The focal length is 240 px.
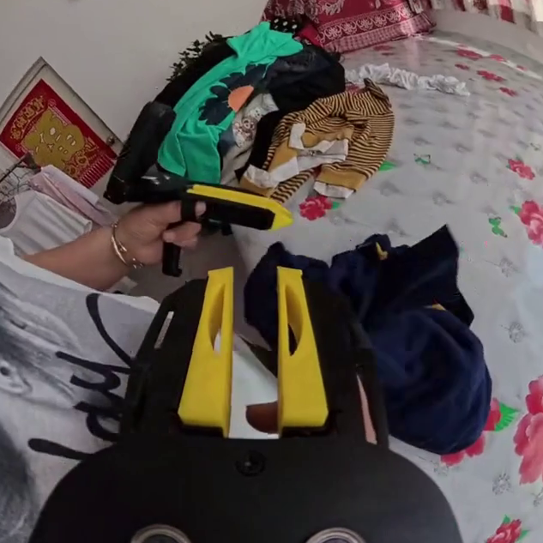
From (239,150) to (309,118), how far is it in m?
0.244

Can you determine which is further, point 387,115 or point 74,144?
point 74,144

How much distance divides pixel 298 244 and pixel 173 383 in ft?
1.489

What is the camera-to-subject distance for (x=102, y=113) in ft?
4.141

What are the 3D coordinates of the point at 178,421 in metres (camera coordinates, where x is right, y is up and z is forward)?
(-0.025, -0.042, 0.056)

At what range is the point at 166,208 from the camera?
0.735ft

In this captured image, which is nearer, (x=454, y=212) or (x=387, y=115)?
(x=454, y=212)

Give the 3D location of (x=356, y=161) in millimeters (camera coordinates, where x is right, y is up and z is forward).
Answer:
(220, 276, 562)

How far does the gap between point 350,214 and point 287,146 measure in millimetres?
280

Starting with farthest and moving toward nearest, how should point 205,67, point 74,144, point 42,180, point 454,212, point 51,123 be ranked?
point 74,144
point 51,123
point 42,180
point 205,67
point 454,212

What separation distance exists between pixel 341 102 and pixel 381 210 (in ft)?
1.594

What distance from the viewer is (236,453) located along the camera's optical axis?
0.044 m

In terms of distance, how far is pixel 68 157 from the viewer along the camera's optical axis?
1.442 m

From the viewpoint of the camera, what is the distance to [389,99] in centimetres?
68.5

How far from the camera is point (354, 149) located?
58.1 centimetres

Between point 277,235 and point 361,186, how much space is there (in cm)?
22.5

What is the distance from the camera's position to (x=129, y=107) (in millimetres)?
1289

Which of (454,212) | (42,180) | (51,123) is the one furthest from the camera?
(51,123)

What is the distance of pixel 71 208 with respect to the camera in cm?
88.7

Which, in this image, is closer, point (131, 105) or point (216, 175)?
point (216, 175)

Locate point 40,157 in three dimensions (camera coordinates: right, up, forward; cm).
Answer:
(-188.9, 99.4, 128.6)

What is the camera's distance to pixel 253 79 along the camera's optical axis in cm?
61.5

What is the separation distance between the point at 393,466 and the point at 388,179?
22.71 inches
